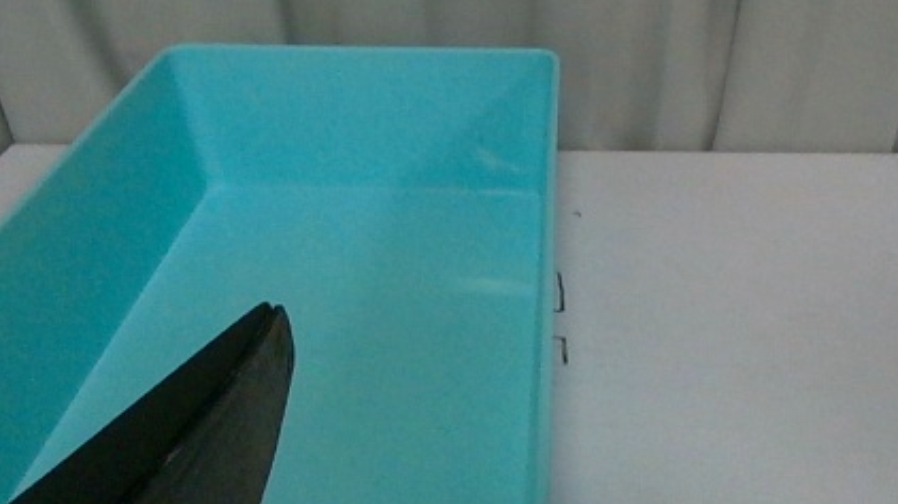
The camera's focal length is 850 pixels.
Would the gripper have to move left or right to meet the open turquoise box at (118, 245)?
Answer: Left.
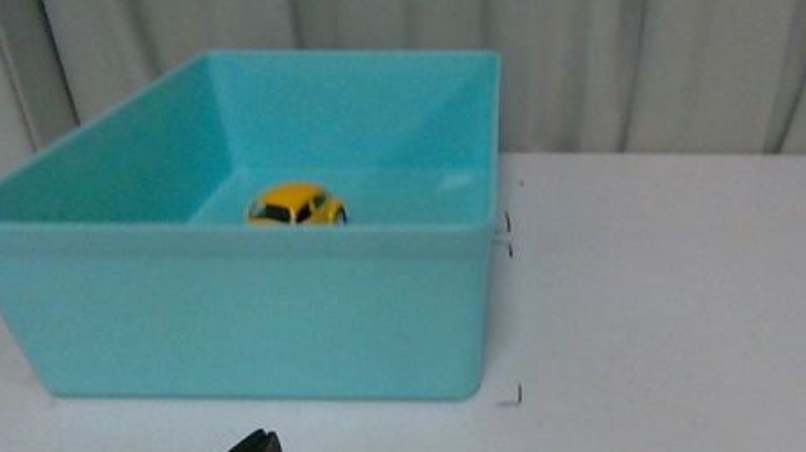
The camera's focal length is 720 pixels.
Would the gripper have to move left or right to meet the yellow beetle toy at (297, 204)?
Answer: Left.
